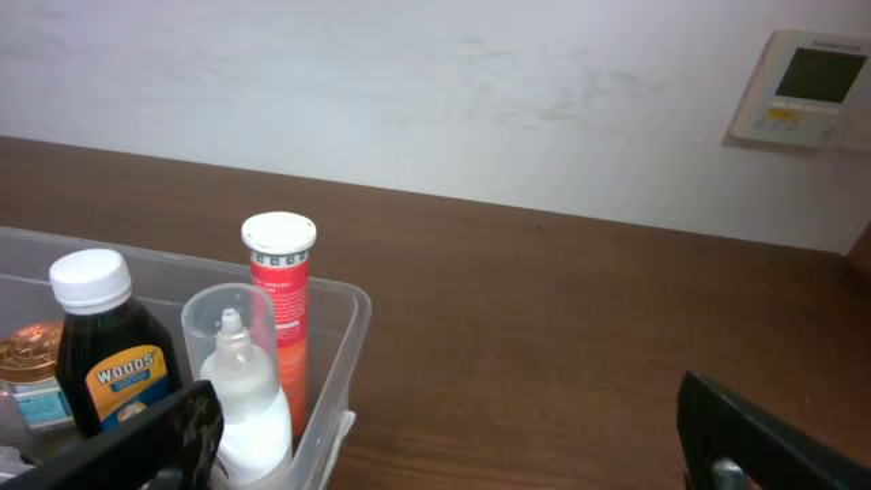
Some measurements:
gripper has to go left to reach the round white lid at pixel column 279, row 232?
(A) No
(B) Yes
B
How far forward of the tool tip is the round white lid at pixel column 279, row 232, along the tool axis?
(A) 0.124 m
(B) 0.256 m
A
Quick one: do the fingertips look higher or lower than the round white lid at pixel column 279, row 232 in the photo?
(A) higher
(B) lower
B
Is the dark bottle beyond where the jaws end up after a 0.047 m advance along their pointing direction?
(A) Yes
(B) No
A
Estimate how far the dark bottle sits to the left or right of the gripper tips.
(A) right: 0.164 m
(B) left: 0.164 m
B
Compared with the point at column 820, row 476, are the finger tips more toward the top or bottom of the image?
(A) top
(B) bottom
A
